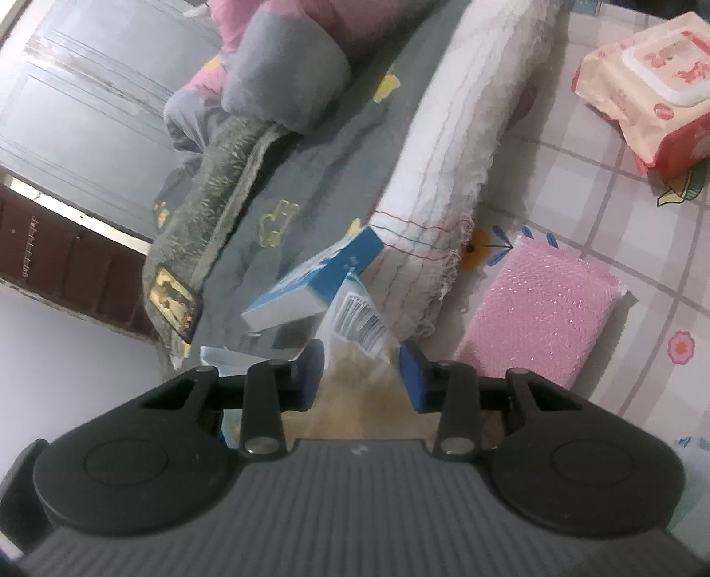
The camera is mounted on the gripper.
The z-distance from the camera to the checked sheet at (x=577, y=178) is 20.9 cm.
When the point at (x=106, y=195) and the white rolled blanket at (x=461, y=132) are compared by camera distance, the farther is the point at (x=106, y=195).
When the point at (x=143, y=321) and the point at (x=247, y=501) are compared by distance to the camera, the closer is the point at (x=247, y=501).
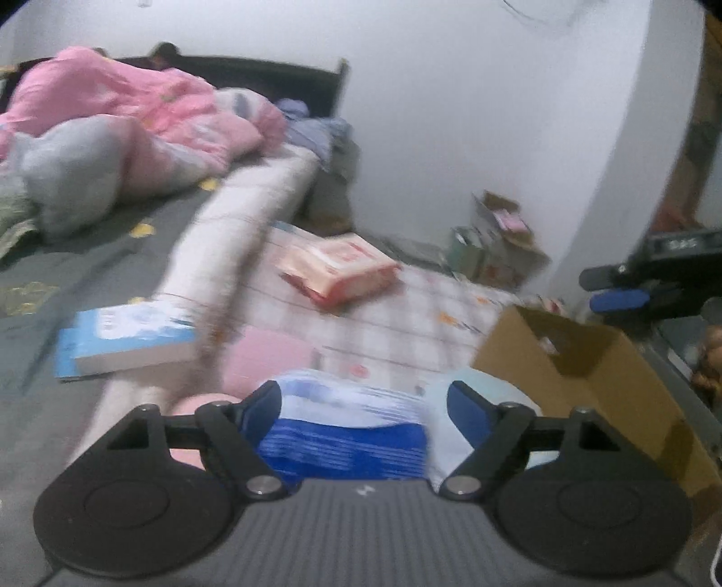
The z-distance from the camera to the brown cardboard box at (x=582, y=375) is 51.5 cm.
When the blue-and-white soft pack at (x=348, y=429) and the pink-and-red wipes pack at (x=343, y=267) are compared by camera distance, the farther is the pink-and-red wipes pack.
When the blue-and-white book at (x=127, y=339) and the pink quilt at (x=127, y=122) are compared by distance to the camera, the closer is the blue-and-white book.
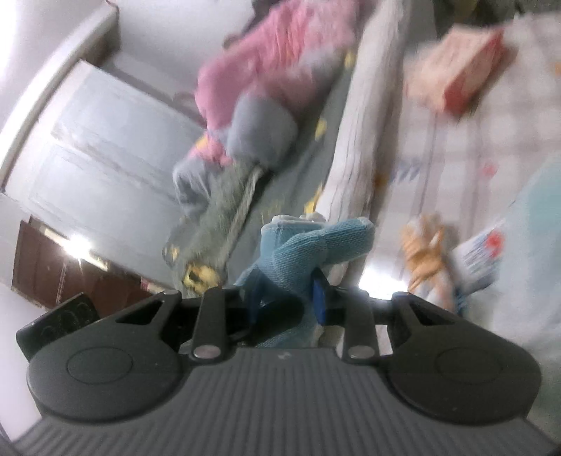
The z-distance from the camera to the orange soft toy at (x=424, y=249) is 24.2 cm.
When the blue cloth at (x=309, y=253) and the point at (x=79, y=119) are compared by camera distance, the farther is the point at (x=79, y=119).
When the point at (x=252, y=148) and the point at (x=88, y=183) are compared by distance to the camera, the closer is the point at (x=252, y=148).
